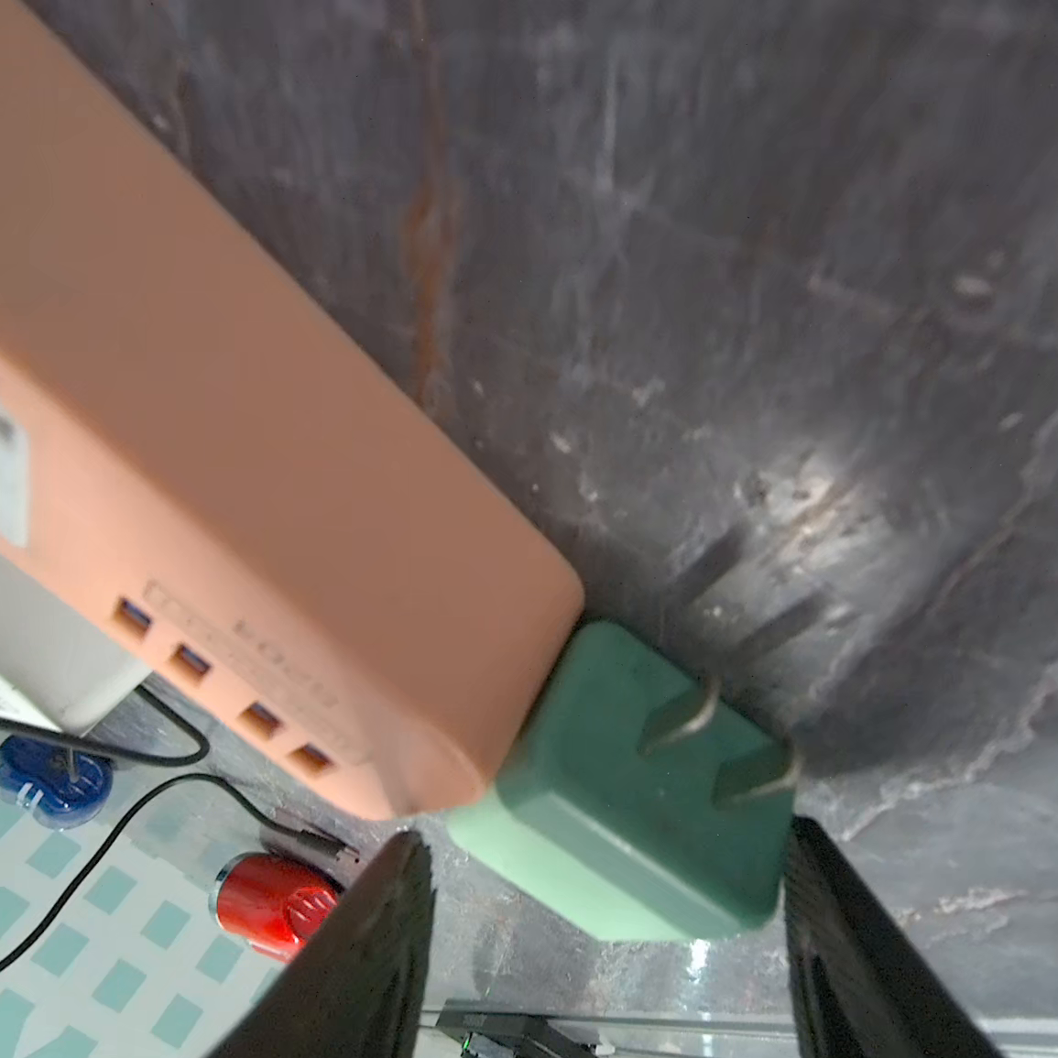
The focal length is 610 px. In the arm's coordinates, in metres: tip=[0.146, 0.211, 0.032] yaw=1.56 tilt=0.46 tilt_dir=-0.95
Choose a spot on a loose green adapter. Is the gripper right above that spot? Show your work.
Loose green adapter: at (631, 791)
Going straight down, the gripper lands at: (605, 883)
Offset right in the image ~ 0.002 m
Offset up in the image ~ 0.021 m
Image right, in the arm's axes = (cos(yaw), sin(yaw)) = (cos(1.56), sin(1.56)) = (0.011, 1.000)
Image up, in the arm's axes = (-sin(yaw), cos(yaw)) = (-1.000, 0.011)
Move = offset right * image right + offset up * image up = 0.002 * (0.011, 1.000) + 0.021 * (-1.000, 0.011) = (-0.021, 0.002) m
Target = tip + move = (0.146, 0.211) + (-0.021, 0.002) = (0.125, 0.213) m
Length of the move = sqrt((-0.021)**2 + 0.002**2) = 0.021 m
Lined up (within 0.02 m)? 0.021 >= 0.02, so no
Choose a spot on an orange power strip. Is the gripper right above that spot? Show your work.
Orange power strip: at (117, 429)
Going straight down, the gripper lands at: (605, 883)
Offset right in the image ~ -0.057 m
Offset up in the image ~ 0.064 m
Image right, in the arm's axes = (cos(yaw), sin(yaw)) = (cos(1.56), sin(1.56)) = (0.011, 1.000)
Image up, in the arm's axes = (-sin(yaw), cos(yaw)) = (-1.000, 0.011)
Move = offset right * image right + offset up * image up = -0.057 * (0.011, 1.000) + 0.064 * (-1.000, 0.011) = (-0.065, -0.056) m
Target = tip + move = (0.146, 0.211) + (-0.065, -0.056) = (0.081, 0.155) m
Length of the move = sqrt((-0.065)**2 + (-0.056)**2) = 0.086 m
Lined up (within 0.02 m)? 0.086 >= 0.02, so no
